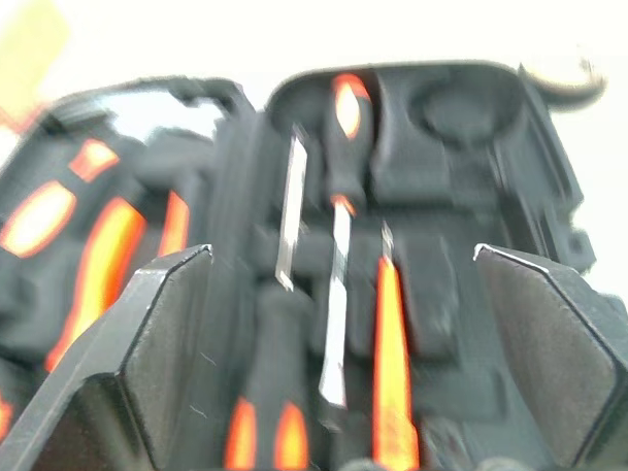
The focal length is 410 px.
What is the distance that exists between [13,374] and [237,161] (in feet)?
0.437

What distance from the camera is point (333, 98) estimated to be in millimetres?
226

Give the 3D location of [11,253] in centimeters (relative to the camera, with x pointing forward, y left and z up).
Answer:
(19.2, 14.6, -0.8)

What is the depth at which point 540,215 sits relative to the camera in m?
0.170

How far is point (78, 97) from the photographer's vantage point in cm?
25.2

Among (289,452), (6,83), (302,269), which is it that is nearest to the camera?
(289,452)

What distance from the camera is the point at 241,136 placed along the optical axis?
0.213m

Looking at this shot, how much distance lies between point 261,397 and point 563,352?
102 millimetres

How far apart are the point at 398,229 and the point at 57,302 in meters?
0.155

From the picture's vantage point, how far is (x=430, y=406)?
0.470 ft

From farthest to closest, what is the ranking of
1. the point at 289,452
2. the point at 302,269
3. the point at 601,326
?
the point at 302,269 → the point at 289,452 → the point at 601,326

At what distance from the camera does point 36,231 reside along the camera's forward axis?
19.6 cm

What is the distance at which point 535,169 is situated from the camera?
184mm

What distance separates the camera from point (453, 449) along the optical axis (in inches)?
5.23

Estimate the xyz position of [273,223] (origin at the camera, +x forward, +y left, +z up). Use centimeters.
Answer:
(18.8, 1.9, 0.6)

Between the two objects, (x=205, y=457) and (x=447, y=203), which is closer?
(x=205, y=457)

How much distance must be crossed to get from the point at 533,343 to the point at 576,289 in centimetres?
1.4

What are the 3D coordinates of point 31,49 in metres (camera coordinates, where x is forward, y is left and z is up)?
(0.300, 0.213, 0.140)

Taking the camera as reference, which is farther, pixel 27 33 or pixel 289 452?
pixel 27 33

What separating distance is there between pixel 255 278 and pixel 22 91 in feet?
0.837

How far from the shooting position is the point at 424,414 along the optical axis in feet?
0.464

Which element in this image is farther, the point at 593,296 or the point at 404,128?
the point at 404,128

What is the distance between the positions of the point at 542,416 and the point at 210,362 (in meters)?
0.112
